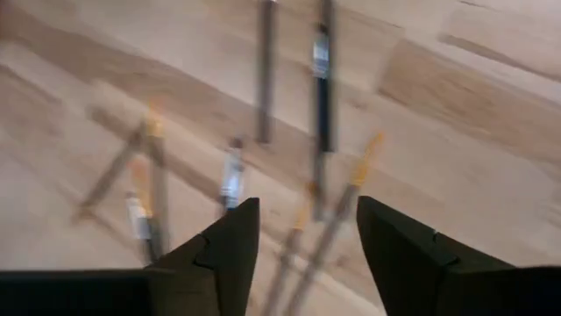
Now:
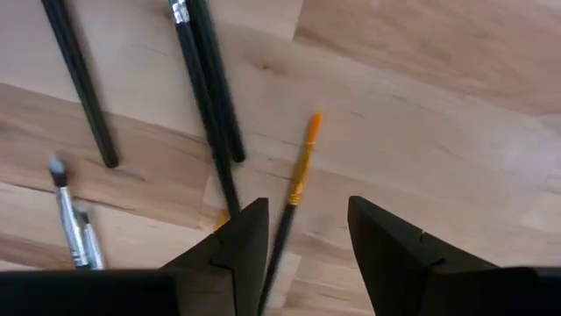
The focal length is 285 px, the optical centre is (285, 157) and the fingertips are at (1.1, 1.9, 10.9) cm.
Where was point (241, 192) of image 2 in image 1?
[325, 172]
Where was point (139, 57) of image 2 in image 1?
[292, 91]
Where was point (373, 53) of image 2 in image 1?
[419, 106]
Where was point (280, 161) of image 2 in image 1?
[352, 159]
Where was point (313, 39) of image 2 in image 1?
[386, 95]
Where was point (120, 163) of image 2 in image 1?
[268, 142]
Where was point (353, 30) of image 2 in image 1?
[409, 93]
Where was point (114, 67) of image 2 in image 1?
[280, 94]
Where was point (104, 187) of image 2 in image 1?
[255, 154]
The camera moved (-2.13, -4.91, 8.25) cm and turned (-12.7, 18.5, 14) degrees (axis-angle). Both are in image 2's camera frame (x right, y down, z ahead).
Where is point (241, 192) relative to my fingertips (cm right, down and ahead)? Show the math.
Same point in image 1: (325, 172)
Lens distortion: small
Without the rotation = (325, 172) rotated by (12.7, -18.5, -14) degrees = (227, 109)
Shift in y = 109 - 192 = -83 px
Pixels from centre = 109 - 157 = -48 px
Depth = (focal length × move down - pixels from centre × move ahead) / shift = (285 × (-4.91) - (-48) × 8.25) / (-83) = (-1399.35 - (-396)) / (-83) = -1003.35 / (-83) = 12.1 cm
Right of the camera = (x - centre x) × depth / focal length = (241 - 285) × 12.1 / 285 = -1.9 cm
Down from the camera = (y - centre y) × depth / focal length = (192 - 157) × 12.1 / 285 = 1.5 cm
From the fingertips = (right, down, depth) - fingertips = (-1.9, 1.5, 12.1) - (1.1, 1.9, 10.9) = (-3.0, -0.4, 1.2) cm
Between the fingers? maybe
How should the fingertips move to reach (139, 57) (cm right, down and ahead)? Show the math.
Same point in image 1: (292, 91)
Lens distortion: small
Without the rotation = (292, 91) rotated by (12.7, -18.5, -14) degrees = (167, 26)
Shift in y = 26 - 57 = -31 px
Pixels from centre = 26 - 157 = -131 px
Depth = (focal length × move down - pixels from centre × move ahead) / shift = (285 × (-4.91) - (-131) × 8.25) / (-31) = (-1399.35 - (-1080.75)) / (-31) = -318.6 / (-31) = 10.3 cm
Right of the camera = (x - centre x) × depth / focal length = (139 - 285) × 10.3 / 285 = -5.3 cm
Down from the camera = (y - centre y) × depth / focal length = (57 - 157) × 10.3 / 285 = -3.6 cm
From the fingertips = (right, down, depth) - fingertips = (-5.3, -3.6, 10.3) - (1.1, 1.9, 10.9) = (-6.4, -5.5, -0.6) cm
Between the fingers? no
